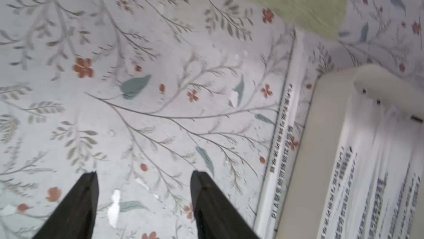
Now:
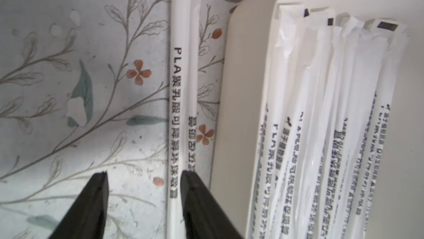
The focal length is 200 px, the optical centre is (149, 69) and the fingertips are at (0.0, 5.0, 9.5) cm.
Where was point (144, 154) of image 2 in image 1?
[259, 139]
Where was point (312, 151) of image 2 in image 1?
[362, 183]
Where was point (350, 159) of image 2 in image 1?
[389, 207]
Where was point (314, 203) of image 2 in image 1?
[361, 227]
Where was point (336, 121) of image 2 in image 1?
[379, 171]
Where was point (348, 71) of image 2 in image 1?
[389, 138]
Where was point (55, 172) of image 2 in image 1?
[215, 127]
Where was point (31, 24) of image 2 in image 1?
[228, 49]
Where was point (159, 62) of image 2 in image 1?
[277, 89]
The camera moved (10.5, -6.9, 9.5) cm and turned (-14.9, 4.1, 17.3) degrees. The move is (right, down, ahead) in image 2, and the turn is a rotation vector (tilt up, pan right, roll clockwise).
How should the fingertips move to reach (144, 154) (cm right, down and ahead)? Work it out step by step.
Same point in image 1: (259, 139)
Lens distortion: small
With the camera's turn undone = (259, 139) rotated by (14.9, -4.1, -17.3) degrees = (245, 53)
Disparity in x = 245 - 144 = 101 px
Pixels from centre = 245 - 149 = 96 px
Depth = (focal length × move right - pixels from centre × move ahead) / disparity = (200 × 10.5 - 96 × 9.5) / 101 = (2100 - 912) / 101 = 1188 / 101 = 11.8 cm
Right of the camera ≈ -0.3 cm
Down from the camera ≈ 4.7 cm
From the fingertips = (right, down, depth) - fingertips = (-0.3, 4.7, 11.8) - (0.0, 5.0, 9.5) = (-0.3, -0.3, 2.3) cm
Between the fingers? no
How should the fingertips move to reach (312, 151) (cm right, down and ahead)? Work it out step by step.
Same point in image 1: (362, 183)
Lens distortion: small
With the camera's turn undone = (362, 183) rotated by (14.9, -4.1, -17.3) degrees = (335, 62)
Disparity in y = 62 - 151 = -89 px
Pixels from centre = 62 - 69 = -7 px
Depth = (focal length × move down - pixels from centre × move ahead) / disparity = (200 × (-6.9) - (-7) × 9.5) / (-89) = (-1380 - (-66.5)) / (-89) = -1313.5 / (-89) = 14.8 cm
Right of the camera ≈ 12.2 cm
Down from the camera ≈ 5.7 cm
From the fingertips = (right, down, depth) - fingertips = (12.2, 5.7, 14.8) - (0.0, 5.0, 9.5) = (12.2, 0.7, 5.3) cm
Between the fingers? no
